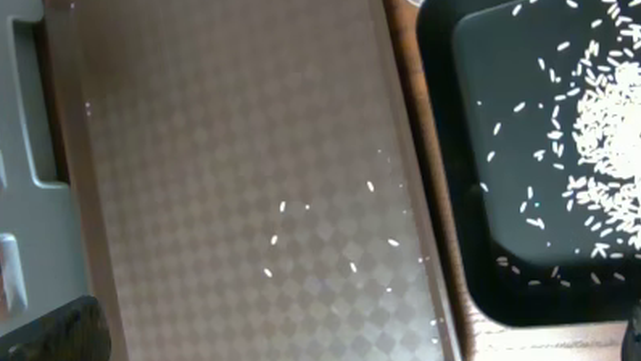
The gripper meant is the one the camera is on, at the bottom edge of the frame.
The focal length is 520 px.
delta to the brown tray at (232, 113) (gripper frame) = 9.5 cm to the left, 6.2 cm down, 29.2 cm forward
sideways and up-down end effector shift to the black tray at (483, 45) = 7.3 cm to the right, 0.0 cm up
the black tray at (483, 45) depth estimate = 31.3 cm
